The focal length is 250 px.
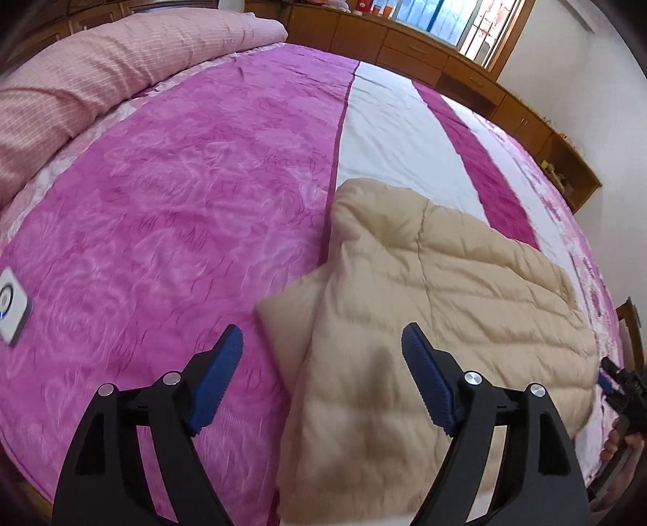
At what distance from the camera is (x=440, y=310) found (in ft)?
0.535

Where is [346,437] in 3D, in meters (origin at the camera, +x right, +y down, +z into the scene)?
(0.013, 0.087, 0.104)

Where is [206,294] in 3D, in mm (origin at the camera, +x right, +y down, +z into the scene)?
(-95, 24, 189)

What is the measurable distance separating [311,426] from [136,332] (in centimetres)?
15.1

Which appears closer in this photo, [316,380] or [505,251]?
[316,380]

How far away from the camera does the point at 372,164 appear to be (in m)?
0.352

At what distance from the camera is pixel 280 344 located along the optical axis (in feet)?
0.505

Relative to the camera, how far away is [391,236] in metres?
0.196

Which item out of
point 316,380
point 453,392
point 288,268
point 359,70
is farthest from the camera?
point 359,70

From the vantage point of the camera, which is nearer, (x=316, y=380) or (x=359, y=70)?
(x=316, y=380)

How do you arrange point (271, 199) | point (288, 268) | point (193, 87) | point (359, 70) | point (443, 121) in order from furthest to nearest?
point (359, 70) → point (443, 121) → point (193, 87) → point (271, 199) → point (288, 268)

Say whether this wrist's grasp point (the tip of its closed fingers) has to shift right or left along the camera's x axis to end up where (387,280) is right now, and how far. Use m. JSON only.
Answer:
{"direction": "right", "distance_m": 0.046}

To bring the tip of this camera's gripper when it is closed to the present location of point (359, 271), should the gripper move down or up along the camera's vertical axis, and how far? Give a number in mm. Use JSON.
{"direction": "up", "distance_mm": 31}

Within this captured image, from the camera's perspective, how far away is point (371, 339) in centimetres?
13.8

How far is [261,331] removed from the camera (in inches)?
7.25

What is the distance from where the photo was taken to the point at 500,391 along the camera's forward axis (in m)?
0.063

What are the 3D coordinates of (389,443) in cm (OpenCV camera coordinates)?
(3.5, 9.1, 10.0)

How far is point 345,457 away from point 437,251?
0.568 ft

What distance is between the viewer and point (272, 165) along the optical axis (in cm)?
29.7

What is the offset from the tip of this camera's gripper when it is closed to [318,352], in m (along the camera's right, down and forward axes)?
(-0.002, 0.013, 0.001)

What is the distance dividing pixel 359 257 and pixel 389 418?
109mm

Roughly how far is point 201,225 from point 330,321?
6.49 inches

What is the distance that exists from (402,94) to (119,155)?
0.863 meters

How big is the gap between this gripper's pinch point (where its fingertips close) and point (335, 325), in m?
0.014

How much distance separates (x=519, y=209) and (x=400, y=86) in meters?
0.705

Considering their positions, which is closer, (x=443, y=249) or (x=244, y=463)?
(x=244, y=463)

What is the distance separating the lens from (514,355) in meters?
0.149
